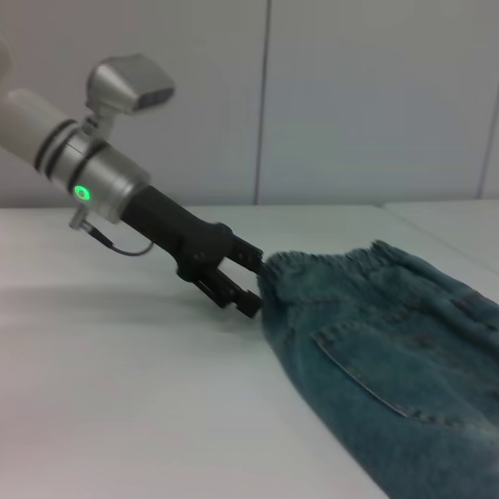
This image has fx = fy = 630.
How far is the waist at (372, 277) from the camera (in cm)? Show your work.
Real size ~ 15.7 cm
Edges: (266, 265), (435, 284)
Size in the image = sqrt((435 - 266)**2 + (284 - 265)**2) = 170 px
Distance from the camera = focal length * real size / size in the image = 630 * 15.7 / 170 = 58.2 cm
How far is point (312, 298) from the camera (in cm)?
55.2
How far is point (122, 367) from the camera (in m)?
0.482
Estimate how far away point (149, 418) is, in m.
0.422
